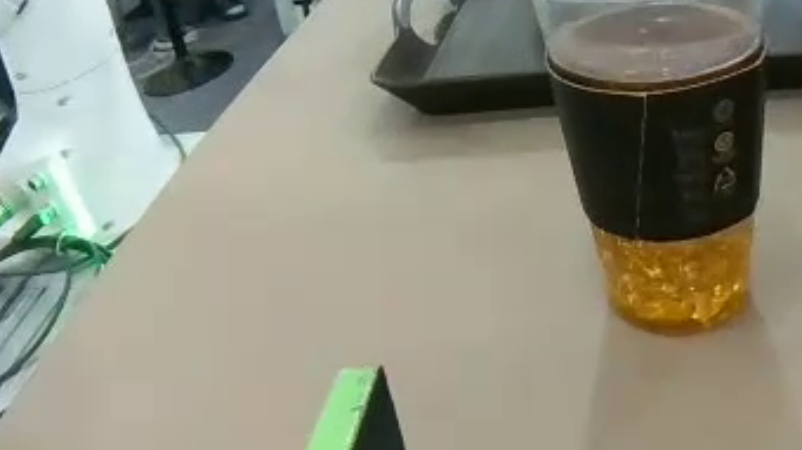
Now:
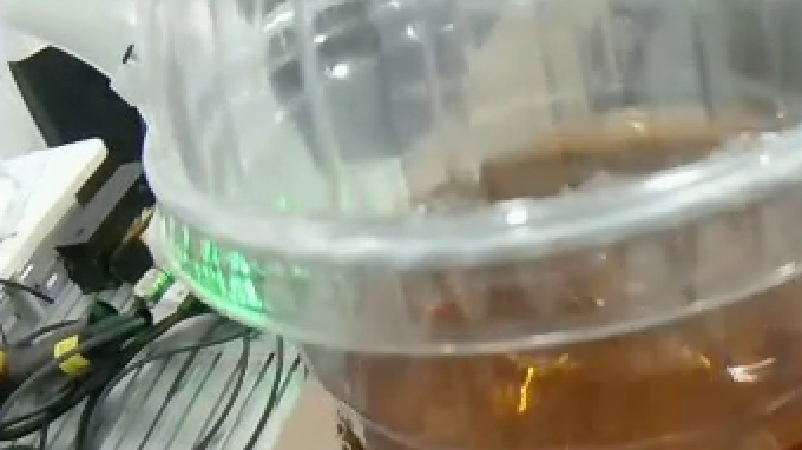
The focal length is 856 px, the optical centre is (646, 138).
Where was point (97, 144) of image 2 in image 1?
out of view
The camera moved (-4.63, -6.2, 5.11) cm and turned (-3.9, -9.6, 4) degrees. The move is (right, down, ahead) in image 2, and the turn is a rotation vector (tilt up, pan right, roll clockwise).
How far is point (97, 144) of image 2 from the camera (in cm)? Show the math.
In image 1: out of view, so can't triangulate
Depth by eye ≈ 92.2 cm
